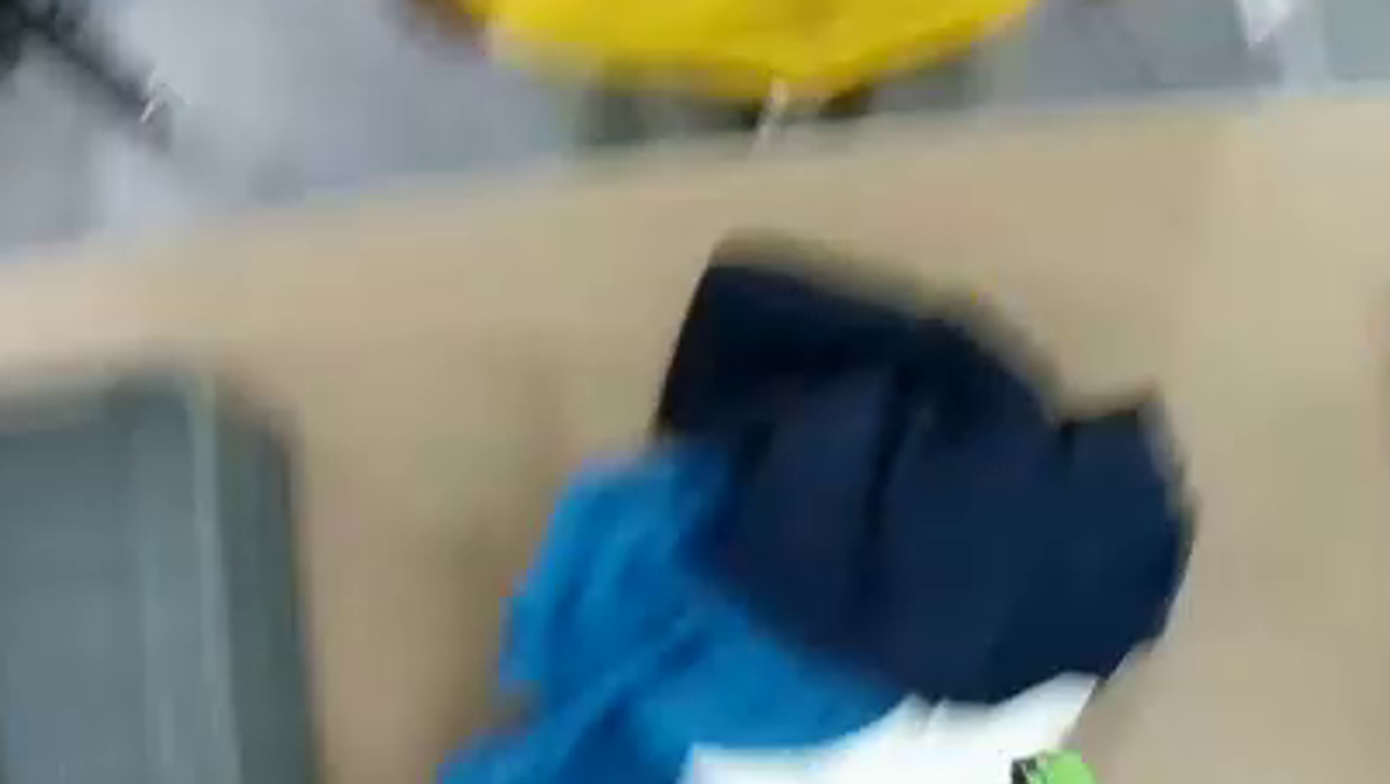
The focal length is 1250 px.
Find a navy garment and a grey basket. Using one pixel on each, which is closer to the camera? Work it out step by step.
Navy garment: at (958, 542), depth ≈ 46.7 cm
Grey basket: at (74, 588), depth ≈ 62.1 cm
Depths: 46.7 < 62.1
Closer to the camera: navy garment
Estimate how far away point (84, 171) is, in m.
1.58
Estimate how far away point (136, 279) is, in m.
0.64
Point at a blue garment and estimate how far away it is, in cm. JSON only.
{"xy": [636, 664], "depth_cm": 48.4}
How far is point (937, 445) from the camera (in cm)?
47.7
